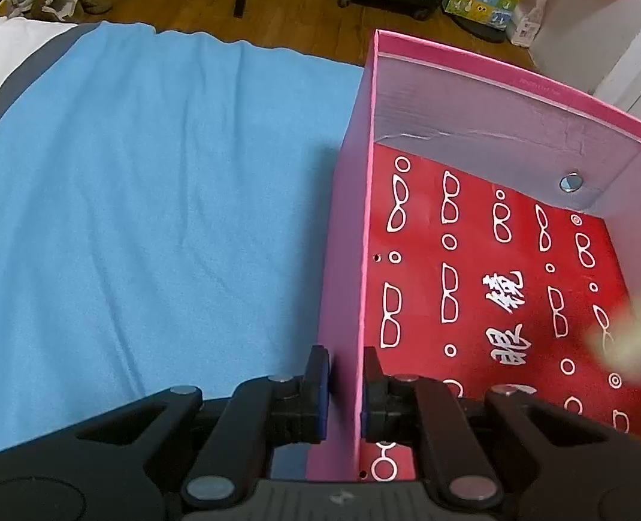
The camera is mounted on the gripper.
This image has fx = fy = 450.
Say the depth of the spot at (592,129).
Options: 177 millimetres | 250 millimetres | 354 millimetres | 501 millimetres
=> 250 millimetres
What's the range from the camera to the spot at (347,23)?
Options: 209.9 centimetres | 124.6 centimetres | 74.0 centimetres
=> 124.6 centimetres
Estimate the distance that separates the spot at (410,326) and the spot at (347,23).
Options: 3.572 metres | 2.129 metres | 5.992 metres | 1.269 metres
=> 1.269 metres
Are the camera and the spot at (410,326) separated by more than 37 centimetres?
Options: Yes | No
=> No
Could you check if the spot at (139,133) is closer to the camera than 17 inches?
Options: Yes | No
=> Yes
